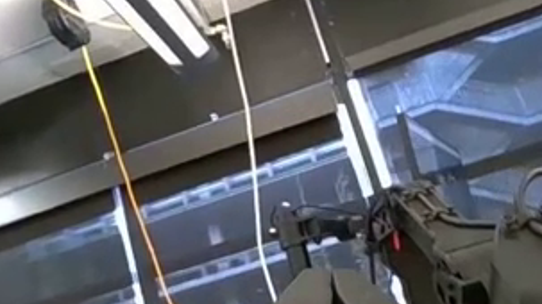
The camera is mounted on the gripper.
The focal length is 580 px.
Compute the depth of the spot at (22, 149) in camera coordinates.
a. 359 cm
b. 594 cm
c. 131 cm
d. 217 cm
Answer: a.
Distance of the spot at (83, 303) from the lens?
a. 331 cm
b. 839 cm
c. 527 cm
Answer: a.
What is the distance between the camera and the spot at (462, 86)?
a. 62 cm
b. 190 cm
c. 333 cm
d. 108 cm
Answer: c.
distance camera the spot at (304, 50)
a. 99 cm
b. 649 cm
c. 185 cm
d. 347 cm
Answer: d.
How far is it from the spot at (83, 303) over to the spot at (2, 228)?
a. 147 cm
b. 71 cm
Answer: b.
